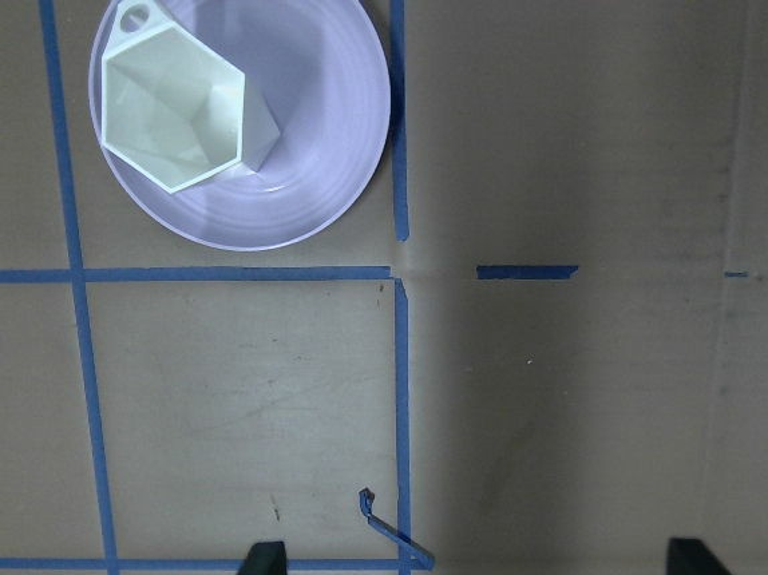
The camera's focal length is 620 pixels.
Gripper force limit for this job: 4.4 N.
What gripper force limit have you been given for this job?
My gripper force limit is 4.4 N.
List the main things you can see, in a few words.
Purple plate, whitish cup, blue tape, brown surface, dark gripper tips
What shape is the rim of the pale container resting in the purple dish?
Its rim is a hexagon.
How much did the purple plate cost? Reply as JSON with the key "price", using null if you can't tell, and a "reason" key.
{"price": null, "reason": "The photo can't show what the plate cost."}
How far must I translate sideways so my jaws align with the plate located at (328, 149) (centimeters)?
Left: 8.5 cm
Gripper needs to face the cup located at (175, 108). What's the shift across and up/down (centimeters)?
Left: 18.0 cm and up: 17.1 cm
